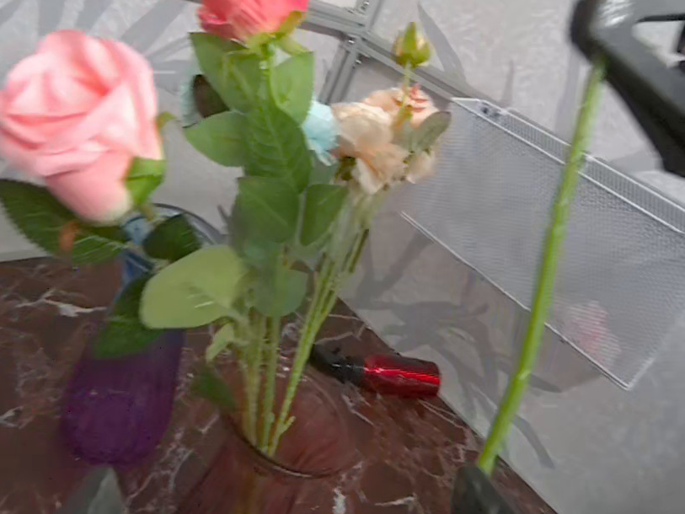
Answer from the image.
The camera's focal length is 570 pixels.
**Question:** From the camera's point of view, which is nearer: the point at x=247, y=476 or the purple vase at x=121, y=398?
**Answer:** point at x=247, y=476

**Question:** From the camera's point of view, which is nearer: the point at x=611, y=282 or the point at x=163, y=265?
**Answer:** point at x=163, y=265

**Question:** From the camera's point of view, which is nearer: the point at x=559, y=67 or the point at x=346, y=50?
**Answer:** point at x=559, y=67

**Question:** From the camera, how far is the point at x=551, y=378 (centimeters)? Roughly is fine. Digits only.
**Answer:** 86

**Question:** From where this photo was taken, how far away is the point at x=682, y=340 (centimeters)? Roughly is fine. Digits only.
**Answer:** 76

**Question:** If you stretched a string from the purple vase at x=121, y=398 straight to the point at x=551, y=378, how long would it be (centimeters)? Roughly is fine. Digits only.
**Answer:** 60

